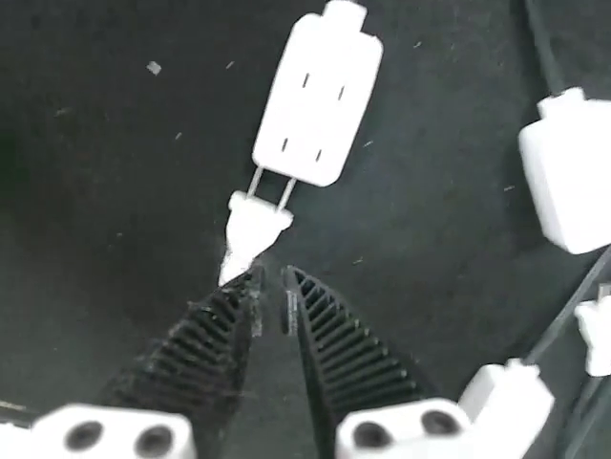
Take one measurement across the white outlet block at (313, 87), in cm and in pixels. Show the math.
True size ≈ 3.0 cm
Edges: (276, 74), (365, 105)
Size in the image = √((365 - 276)² + (105 - 74)²) = 94 px
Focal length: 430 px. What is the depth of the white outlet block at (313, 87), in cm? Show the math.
Distance = focal length · true size / size in the image = 430 · 3.0 / 94 = 13.7 cm
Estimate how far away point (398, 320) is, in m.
0.20
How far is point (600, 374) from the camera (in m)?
0.20
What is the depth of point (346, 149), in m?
0.14
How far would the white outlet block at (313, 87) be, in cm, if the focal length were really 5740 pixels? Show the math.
Distance = focal length · true size / size in the image = 5740 · 3.0 / 94 = 183.2 cm
